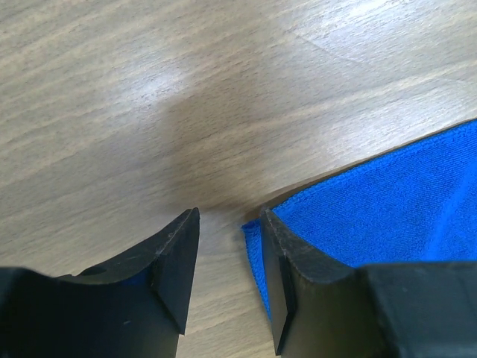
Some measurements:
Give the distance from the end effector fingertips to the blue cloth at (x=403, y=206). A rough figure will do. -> 11 centimeters
